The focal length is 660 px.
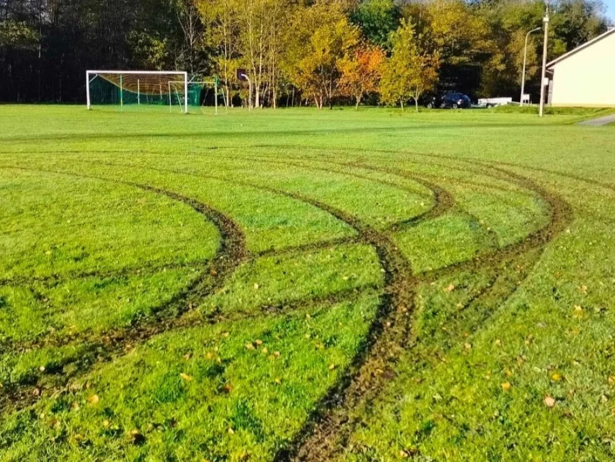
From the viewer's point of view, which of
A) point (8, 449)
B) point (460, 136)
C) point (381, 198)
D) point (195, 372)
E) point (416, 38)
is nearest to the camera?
point (8, 449)

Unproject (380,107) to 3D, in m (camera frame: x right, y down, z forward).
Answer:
(7.02, -11.86, 64.12)

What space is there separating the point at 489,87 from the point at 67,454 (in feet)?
259

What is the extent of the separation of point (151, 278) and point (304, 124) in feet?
86.0

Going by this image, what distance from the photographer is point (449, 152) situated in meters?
19.3

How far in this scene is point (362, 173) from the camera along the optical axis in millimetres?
14763

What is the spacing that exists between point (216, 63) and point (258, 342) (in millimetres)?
62164

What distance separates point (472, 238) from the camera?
29.4 feet

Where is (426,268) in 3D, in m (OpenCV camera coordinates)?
(1.34, 0.43, 7.49)

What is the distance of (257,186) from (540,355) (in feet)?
27.4

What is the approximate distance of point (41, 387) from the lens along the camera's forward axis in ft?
14.9

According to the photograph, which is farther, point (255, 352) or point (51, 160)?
point (51, 160)

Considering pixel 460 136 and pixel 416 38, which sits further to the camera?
pixel 416 38

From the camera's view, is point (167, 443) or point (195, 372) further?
point (195, 372)

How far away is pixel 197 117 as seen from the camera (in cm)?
3867

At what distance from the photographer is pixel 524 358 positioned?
5.06m

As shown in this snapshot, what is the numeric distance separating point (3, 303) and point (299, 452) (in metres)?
3.66

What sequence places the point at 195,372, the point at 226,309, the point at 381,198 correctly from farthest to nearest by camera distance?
the point at 381,198 → the point at 226,309 → the point at 195,372

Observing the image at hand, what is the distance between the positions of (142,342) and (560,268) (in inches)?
187

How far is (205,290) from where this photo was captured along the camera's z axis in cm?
664

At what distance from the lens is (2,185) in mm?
12353

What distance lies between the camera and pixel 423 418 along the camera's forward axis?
4.16 meters

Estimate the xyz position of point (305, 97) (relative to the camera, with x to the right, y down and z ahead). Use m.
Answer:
(-0.22, -13.36, 66.46)
